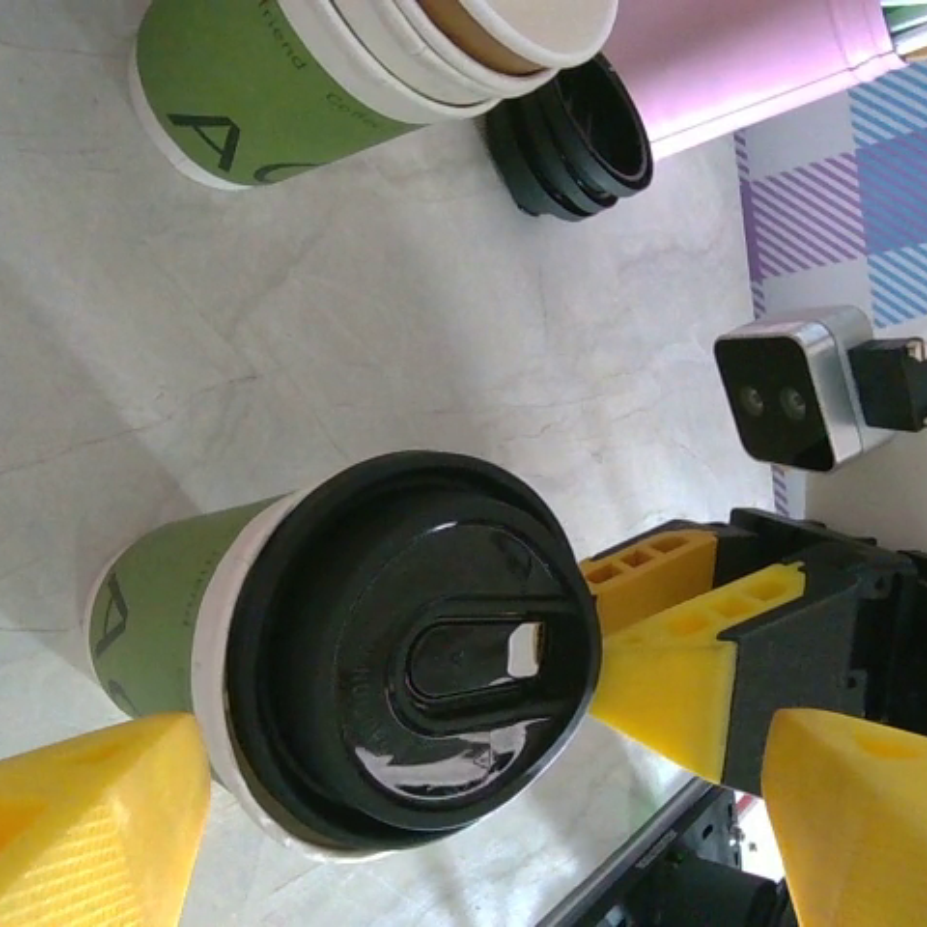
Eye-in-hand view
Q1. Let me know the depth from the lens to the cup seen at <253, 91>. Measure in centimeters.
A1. 21.0 cm

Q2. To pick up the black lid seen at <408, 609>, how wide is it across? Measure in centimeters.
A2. 7.7 cm

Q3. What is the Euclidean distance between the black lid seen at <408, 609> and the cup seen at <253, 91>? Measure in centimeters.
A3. 15.5 cm

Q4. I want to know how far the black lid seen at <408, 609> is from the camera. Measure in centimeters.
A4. 14.4 cm

